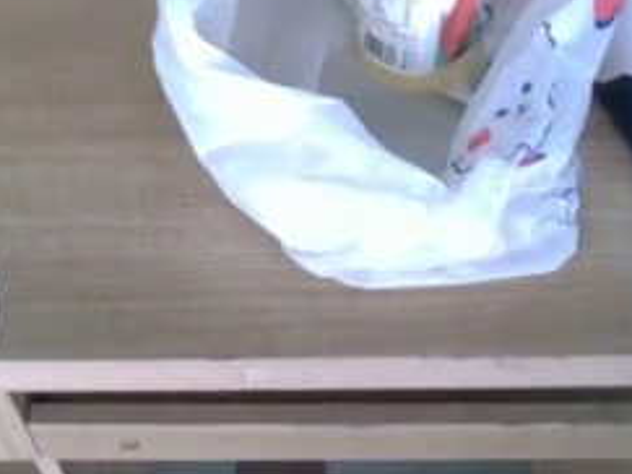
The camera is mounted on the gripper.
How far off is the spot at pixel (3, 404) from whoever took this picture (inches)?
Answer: That's 16.7 in.
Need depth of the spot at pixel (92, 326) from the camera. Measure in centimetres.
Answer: The camera is 37.1 cm from the spot at pixel (92, 326).
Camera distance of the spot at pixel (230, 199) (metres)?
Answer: About 0.400 m.
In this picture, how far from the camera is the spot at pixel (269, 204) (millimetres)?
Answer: I'd estimate 377 mm.
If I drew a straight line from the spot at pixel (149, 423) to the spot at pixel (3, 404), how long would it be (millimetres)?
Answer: It's about 77 mm.
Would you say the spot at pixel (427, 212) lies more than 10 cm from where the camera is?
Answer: Yes.
